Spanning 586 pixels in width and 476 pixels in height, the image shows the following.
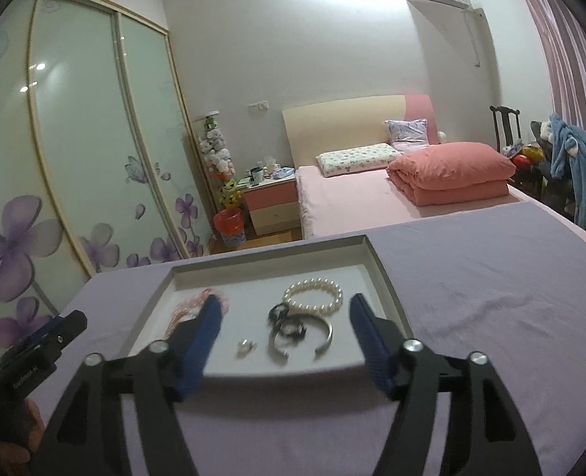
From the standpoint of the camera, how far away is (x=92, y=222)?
84.6cm

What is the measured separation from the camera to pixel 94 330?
302 millimetres

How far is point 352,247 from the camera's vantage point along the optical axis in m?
0.352

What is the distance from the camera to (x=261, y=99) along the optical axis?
1.924m

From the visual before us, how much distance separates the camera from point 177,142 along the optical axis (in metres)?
1.762

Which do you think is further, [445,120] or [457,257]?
[445,120]

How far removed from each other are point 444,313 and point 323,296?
0.152 meters

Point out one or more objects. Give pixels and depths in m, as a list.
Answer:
- white tray [386,282]: 0.265 m
- desk [484,297]: 0.220 m

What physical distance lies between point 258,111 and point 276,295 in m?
2.078

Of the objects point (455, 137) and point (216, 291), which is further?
point (455, 137)

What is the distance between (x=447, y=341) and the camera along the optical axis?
19.3cm

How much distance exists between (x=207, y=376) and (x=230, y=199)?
2056 millimetres

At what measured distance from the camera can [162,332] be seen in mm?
286

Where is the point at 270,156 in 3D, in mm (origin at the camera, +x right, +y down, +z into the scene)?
(-193, -709, 2010)

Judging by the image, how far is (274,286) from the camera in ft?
1.114

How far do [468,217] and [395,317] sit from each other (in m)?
0.309

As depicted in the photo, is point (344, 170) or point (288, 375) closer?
point (288, 375)

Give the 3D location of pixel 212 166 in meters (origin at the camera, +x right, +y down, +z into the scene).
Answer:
(-0.719, -0.645, 2.026)
